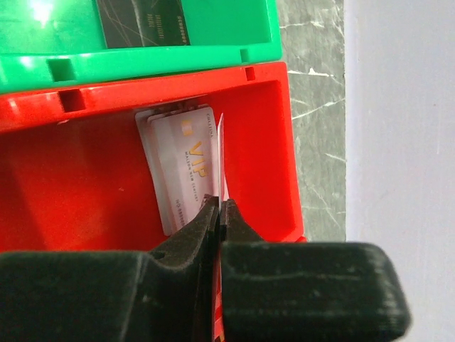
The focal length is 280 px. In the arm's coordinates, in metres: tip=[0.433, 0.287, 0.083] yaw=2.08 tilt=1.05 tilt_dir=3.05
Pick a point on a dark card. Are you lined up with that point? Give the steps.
Dark card: pixel (142, 21)
Where the gripper would land if it went straight down: (166, 187)
Offset right in the image ≈ -0.012 m
Offset up in the image ≈ 0.109 m
Image right, in the arm's axes = (cos(yaw), sin(yaw)) = (cos(2.08), sin(2.08)) = (-0.487, 0.873)
Image up, in the arm's axes = (-sin(yaw), cos(yaw)) = (-0.873, -0.487)
Move = offset right * image right + offset up * image up = -0.012 * (-0.487, 0.873) + 0.109 * (-0.873, -0.487) = (-0.089, -0.064) m
New position = tip + move = (0.433, 0.287) + (-0.089, -0.064) = (0.344, 0.223) m
Distance to move = sqrt((-0.089)^2 + (-0.064)^2) = 0.110 m
Lined up (within 0.02 m)? 0.110 >= 0.02, so no
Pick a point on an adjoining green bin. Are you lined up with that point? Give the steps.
Adjoining green bin: pixel (213, 57)
Where the gripper would land if it went straight down: (166, 187)
Offset right in the image ≈ -0.013 m (as if seen from straight overhead; perspective puts the point's pixel right of the landing spot)
Offset up in the image ≈ 0.071 m
Image right, in the arm's axes = (cos(yaw), sin(yaw)) = (cos(2.08), sin(2.08)) = (-0.487, 0.873)
Image up, in the arm's axes = (-sin(yaw), cos(yaw)) = (-0.873, -0.487)
Move = offset right * image right + offset up * image up = -0.013 * (-0.487, 0.873) + 0.071 * (-0.873, -0.487) = (-0.056, -0.046) m
New position = tip + move = (0.433, 0.287) + (-0.056, -0.046) = (0.377, 0.241) m
Distance to move = sqrt((-0.056)^2 + (-0.046)^2) = 0.072 m
Lined up (within 0.02 m)? 0.072 >= 0.02, so no
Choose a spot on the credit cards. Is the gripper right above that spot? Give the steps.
Credit cards: pixel (183, 171)
Where the gripper would land if it went straight down: (166, 187)
Offset right in the image ≈ 0.013 m
Offset up in the image ≈ 0.011 m
Image right, in the arm's axes = (cos(yaw), sin(yaw)) = (cos(2.08), sin(2.08)) = (-0.487, 0.873)
Image up, in the arm's axes = (-sin(yaw), cos(yaw)) = (-0.873, -0.487)
Move = offset right * image right + offset up * image up = 0.013 * (-0.487, 0.873) + 0.011 * (-0.873, -0.487) = (-0.016, 0.006) m
New position = tip + move = (0.433, 0.287) + (-0.016, 0.006) = (0.417, 0.293) m
Distance to move = sqrt((-0.016)^2 + 0.006^2) = 0.017 m
Lined up (within 0.02 m)? 0.017 < 0.02, so yes
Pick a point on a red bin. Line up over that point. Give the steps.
Red bin: pixel (71, 178)
Where the gripper would land if it went straight down: (166, 187)
Offset right in the image ≈ -0.056 m
Offset up in the image ≈ 0.011 m
Image right, in the arm's axes = (cos(yaw), sin(yaw)) = (cos(2.08), sin(2.08)) = (-0.487, 0.873)
Image up, in the arm's axes = (-sin(yaw), cos(yaw)) = (-0.873, -0.487)
Move = offset right * image right + offset up * image up = -0.056 * (-0.487, 0.873) + 0.011 * (-0.873, -0.487) = (0.018, -0.054) m
New position = tip + move = (0.433, 0.287) + (0.018, -0.054) = (0.451, 0.233) m
Distance to move = sqrt(0.018^2 + (-0.054)^2) = 0.057 m
Already lined up (within 0.02 m)? 0.057 >= 0.02, so no
